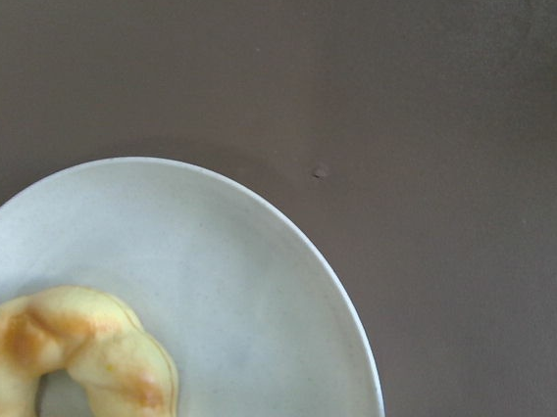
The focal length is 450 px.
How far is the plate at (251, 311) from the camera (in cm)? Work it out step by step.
Physical span ≈ 16.8 cm
Edge pixels: (19, 194), (380, 395)
Span in pixels = √((380 − 19)² + (395 − 194)²) = 413 px
Depth = focal length × physical span / span in pixels = 450 × 16.8 / 413 = 18.3 cm
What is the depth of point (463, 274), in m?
0.174
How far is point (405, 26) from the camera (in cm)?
18.8
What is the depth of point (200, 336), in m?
0.187
